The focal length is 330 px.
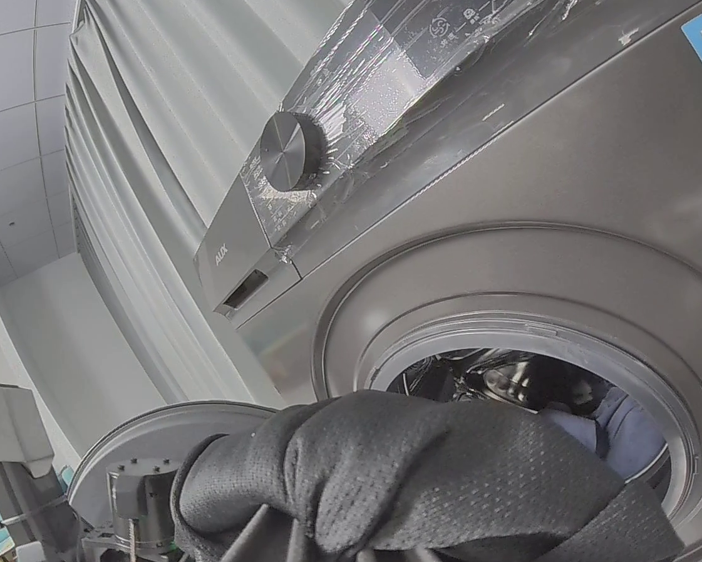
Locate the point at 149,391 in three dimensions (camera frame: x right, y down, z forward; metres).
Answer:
(-2.264, 1.238, 3.137)

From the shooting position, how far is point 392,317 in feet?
0.888

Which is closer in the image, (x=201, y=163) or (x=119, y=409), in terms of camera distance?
(x=201, y=163)

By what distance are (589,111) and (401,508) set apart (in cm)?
17.5

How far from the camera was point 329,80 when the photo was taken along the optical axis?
0.197 metres

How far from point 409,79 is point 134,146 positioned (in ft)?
5.210

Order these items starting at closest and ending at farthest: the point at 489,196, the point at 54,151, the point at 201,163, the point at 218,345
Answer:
the point at 489,196
the point at 201,163
the point at 218,345
the point at 54,151

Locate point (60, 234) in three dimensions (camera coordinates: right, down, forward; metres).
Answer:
(-3.351, -0.587, 2.910)

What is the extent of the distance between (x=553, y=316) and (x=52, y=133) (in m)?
3.281

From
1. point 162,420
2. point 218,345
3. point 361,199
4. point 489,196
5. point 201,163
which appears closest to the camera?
point 489,196

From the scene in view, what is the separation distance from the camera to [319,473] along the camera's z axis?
0.068 m

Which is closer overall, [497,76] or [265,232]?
[497,76]

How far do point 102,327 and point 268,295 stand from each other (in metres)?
3.958

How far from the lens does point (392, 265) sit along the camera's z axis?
244 millimetres

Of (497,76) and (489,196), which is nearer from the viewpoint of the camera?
(497,76)

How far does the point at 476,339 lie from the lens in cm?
22.2

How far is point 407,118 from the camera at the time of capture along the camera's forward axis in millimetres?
172

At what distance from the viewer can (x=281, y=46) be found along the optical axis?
763mm

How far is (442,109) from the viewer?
16.3 centimetres

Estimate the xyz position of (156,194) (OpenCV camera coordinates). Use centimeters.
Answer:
(-84.9, -39.3, 126.9)

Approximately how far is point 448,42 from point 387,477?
0.606ft

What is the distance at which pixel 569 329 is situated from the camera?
18.3 centimetres

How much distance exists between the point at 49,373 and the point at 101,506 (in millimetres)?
3856
